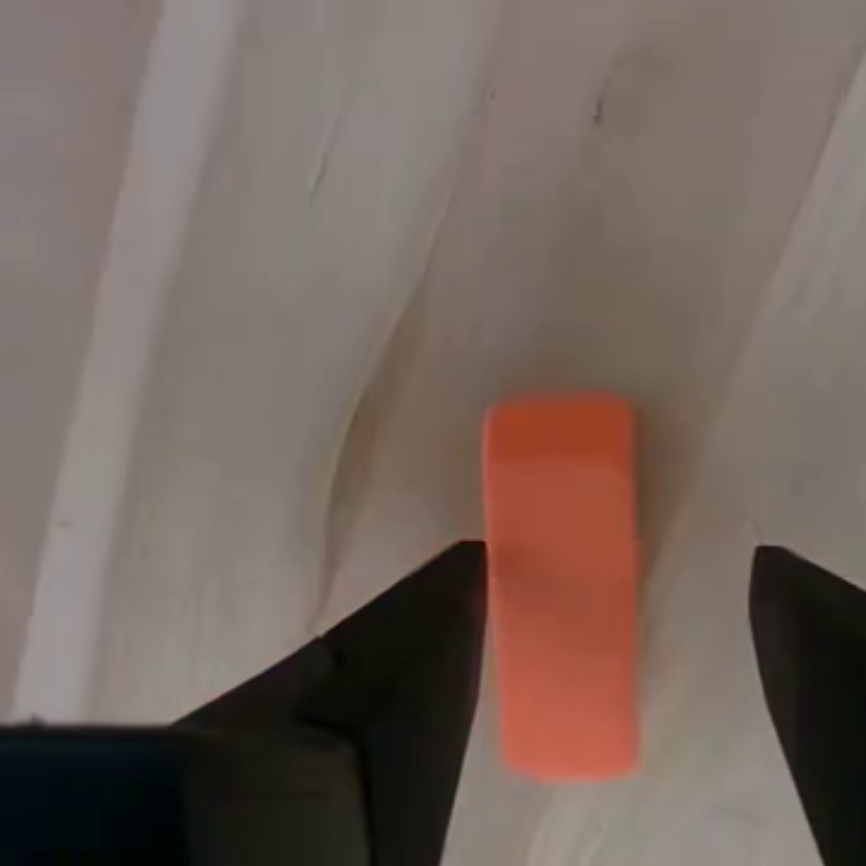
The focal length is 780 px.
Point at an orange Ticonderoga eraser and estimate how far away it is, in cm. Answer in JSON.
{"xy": [561, 484], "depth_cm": 11.0}
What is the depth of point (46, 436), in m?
0.123
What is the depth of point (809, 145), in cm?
10.9
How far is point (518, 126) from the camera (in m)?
0.110
